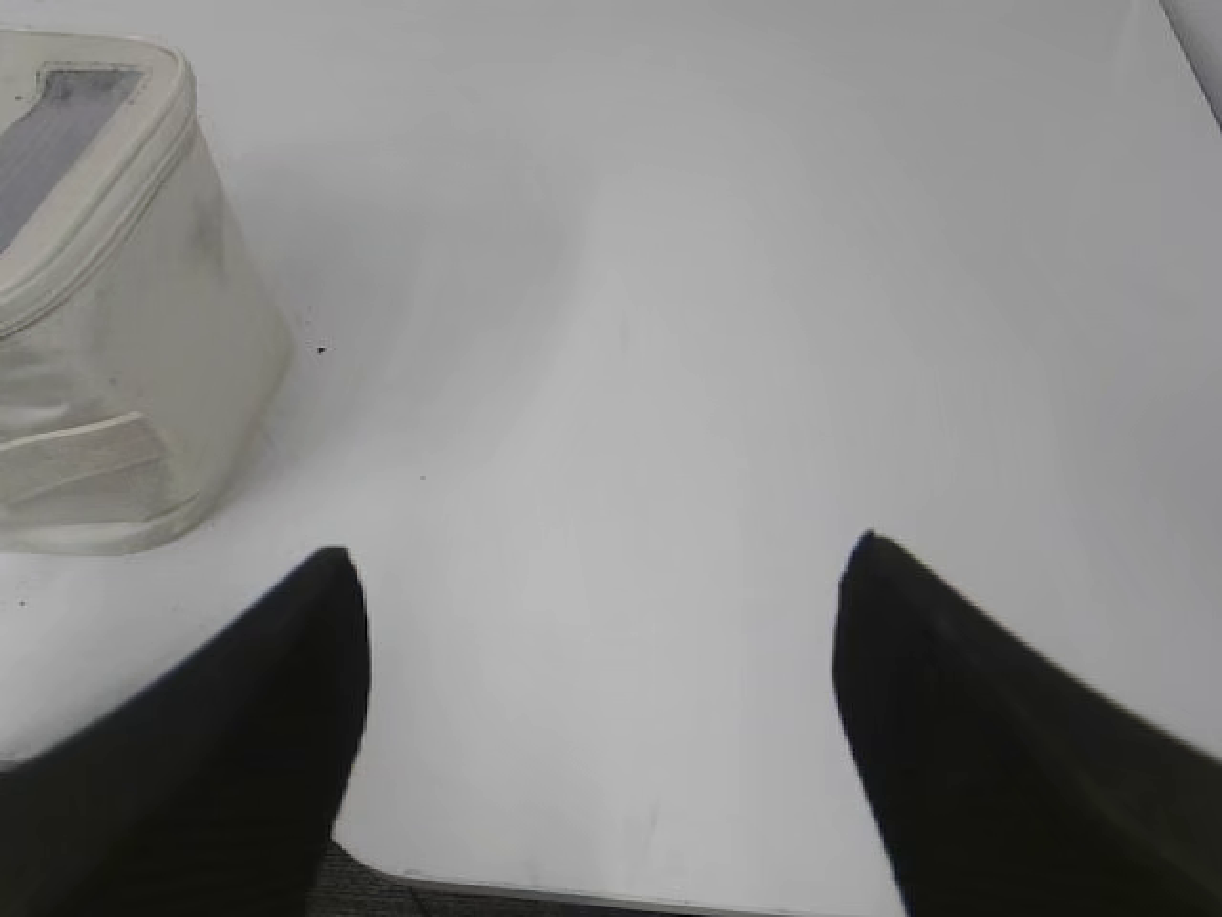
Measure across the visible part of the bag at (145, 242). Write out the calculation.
Actual span ≈ 18.5 cm
Edge pixels: (145, 42), (145, 549)
Apparent span = 549 − 42 = 507 px
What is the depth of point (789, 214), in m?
0.479
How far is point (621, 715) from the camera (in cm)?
32.7
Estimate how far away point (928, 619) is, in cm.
9.6
